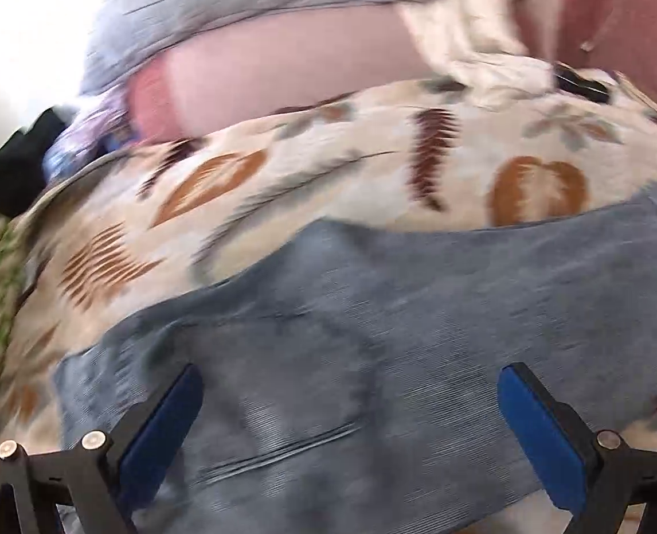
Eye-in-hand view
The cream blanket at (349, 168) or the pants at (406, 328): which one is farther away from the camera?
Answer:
the cream blanket
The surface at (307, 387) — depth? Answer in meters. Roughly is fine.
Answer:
0.20 m
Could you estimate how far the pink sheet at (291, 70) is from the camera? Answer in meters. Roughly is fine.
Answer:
0.51 m
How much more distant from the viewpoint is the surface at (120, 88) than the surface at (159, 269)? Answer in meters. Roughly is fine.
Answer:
0.17 m
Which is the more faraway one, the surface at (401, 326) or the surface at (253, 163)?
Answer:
the surface at (253, 163)
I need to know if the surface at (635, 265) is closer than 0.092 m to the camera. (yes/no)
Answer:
no
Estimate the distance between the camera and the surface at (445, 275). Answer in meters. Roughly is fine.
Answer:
0.25 m
